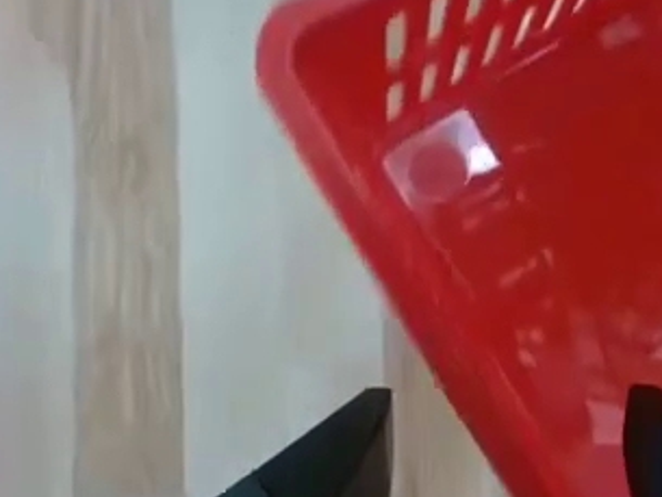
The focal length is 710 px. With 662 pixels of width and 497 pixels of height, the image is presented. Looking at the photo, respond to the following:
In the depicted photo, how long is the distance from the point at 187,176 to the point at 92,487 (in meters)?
0.142

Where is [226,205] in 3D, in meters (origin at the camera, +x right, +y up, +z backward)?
(-0.045, 0.019, -0.331)

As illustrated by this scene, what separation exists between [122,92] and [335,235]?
0.393 feet

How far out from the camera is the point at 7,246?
338mm

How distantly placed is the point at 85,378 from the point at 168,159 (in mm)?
104

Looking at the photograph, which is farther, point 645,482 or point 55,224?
point 55,224

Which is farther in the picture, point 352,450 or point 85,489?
point 85,489

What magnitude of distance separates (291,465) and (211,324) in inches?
9.81

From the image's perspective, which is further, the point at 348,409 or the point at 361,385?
the point at 361,385

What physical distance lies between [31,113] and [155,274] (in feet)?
0.314

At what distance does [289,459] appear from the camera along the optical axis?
7.9cm

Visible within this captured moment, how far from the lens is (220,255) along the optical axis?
327mm

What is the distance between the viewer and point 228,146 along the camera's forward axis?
0.337 m

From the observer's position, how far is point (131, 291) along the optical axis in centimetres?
32.8

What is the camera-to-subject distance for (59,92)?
0.351 m

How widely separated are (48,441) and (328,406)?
4.75 inches

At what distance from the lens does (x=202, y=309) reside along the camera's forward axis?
0.323 meters

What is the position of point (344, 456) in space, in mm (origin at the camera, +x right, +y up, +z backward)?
(2, -23, -78)

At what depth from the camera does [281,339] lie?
1.037 ft

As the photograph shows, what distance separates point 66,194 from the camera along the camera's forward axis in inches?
13.41

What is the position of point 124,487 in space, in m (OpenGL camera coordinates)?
(-0.087, -0.103, -0.310)
